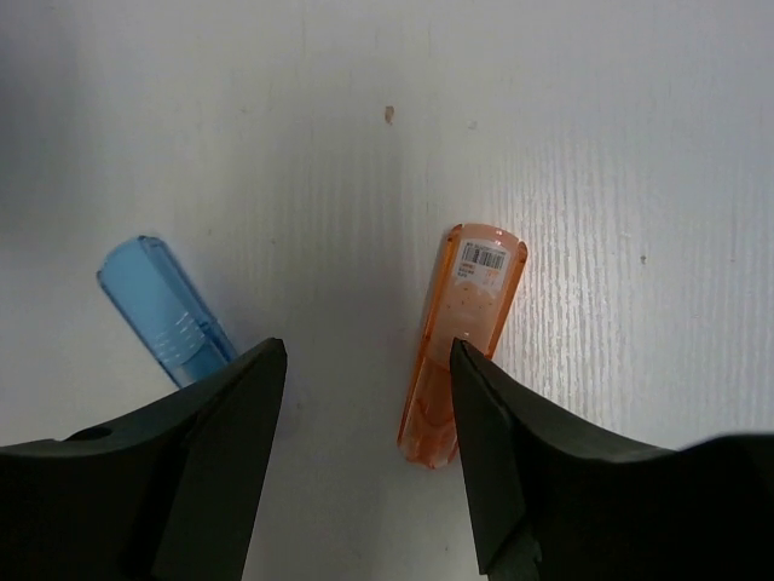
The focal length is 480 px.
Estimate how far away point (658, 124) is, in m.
0.159
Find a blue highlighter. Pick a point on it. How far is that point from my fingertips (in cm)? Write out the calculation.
Where the fingertips would meet: pixel (367, 350), depth ≈ 14.9 cm
Blue highlighter: pixel (140, 275), depth ≈ 17.2 cm
Ahead = object depth - fingertip depth = 17.2 - 14.9 = 2.3 cm
Right of the fingertips ≈ -8.4 cm
Down from the fingertips ≈ -2.5 cm
Total distance = √(ahead² + right² + down²) = √(2.3² + (-8.4)² + (-2.5)²) = 9.1 cm
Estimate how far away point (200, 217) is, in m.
0.180
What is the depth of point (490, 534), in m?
0.095
